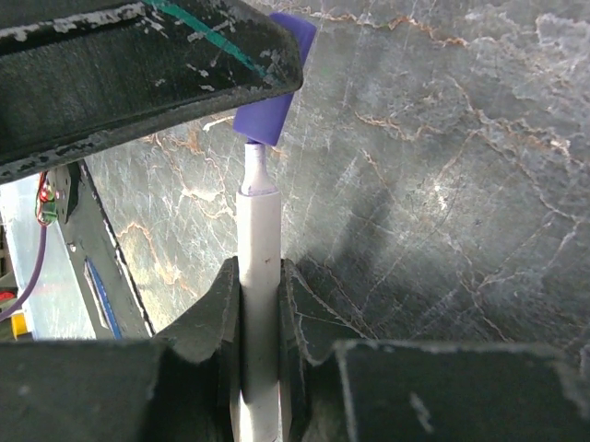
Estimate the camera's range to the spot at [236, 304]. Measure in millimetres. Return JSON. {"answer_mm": 102}
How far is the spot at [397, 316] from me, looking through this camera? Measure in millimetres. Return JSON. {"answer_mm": 120}
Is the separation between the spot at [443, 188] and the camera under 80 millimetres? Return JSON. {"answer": false}
